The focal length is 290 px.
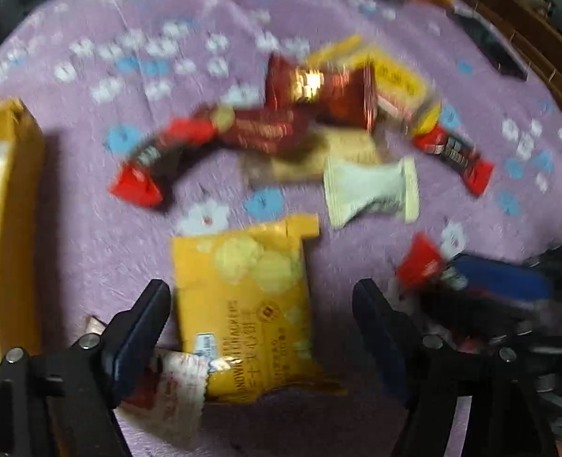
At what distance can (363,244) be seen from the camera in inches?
5.51

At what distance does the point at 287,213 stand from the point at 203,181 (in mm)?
47

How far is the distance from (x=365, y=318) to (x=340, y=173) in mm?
69

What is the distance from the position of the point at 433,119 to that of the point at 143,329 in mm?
214

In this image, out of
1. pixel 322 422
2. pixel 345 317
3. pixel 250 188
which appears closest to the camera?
pixel 322 422

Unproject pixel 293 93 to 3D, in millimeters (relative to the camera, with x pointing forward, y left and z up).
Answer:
(148, -8, 75)

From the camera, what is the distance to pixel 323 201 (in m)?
0.148

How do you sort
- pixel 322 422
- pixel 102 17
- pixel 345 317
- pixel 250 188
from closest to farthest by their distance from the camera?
pixel 322 422
pixel 345 317
pixel 250 188
pixel 102 17

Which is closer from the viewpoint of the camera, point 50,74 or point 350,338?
point 350,338

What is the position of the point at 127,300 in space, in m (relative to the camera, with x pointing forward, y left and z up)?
(0.116, 0.069, -0.034)

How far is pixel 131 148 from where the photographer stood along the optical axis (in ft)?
0.497

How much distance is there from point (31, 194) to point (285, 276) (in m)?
0.150

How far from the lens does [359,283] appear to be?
107 millimetres

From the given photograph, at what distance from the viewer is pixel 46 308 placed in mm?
106

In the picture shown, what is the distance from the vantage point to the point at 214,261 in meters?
0.106

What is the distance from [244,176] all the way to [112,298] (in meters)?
0.090

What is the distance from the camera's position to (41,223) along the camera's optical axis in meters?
0.124

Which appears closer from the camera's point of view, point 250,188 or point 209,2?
point 250,188

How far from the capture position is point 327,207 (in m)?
0.146

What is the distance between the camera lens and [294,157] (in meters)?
0.147

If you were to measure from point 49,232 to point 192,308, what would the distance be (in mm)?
103

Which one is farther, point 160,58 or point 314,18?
point 314,18

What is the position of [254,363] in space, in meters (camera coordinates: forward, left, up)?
(0.088, 0.008, -0.045)
